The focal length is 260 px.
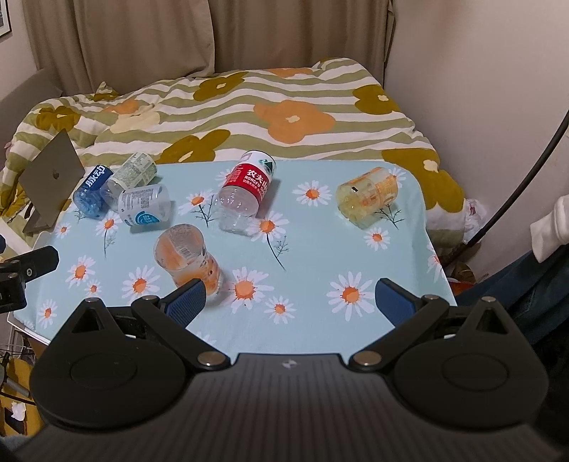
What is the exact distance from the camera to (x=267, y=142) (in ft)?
2.615

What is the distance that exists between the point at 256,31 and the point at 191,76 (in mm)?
435

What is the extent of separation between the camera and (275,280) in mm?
331

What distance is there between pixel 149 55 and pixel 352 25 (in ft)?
3.781

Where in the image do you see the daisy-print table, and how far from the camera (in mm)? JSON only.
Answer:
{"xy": [320, 256], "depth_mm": 353}

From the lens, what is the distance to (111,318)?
66 millimetres

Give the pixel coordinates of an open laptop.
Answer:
(50,184)

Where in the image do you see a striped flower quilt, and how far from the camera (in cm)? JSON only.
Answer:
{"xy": [285, 106], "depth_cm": 93.9}

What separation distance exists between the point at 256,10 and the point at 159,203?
50.65 inches

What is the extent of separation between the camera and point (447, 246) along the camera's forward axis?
1.880 ft

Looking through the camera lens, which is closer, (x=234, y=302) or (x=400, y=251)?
(x=234, y=302)

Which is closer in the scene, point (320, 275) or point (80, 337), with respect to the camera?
point (80, 337)

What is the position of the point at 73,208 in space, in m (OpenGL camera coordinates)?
(-0.444, 0.027, -0.414)

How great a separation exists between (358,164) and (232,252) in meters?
0.279

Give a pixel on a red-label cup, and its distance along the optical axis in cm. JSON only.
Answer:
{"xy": [245, 191], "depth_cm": 35.4}

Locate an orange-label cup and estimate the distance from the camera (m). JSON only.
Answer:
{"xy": [185, 259], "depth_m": 0.249}

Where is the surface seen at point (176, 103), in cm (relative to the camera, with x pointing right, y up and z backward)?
(-50.4, 52.5, -103.0)

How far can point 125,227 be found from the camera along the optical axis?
0.384 meters

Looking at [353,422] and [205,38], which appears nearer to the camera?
[353,422]

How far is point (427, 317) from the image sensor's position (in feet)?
0.236

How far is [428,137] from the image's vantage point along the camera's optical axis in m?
0.974

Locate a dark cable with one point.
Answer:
(534, 170)

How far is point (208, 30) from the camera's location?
1006 mm
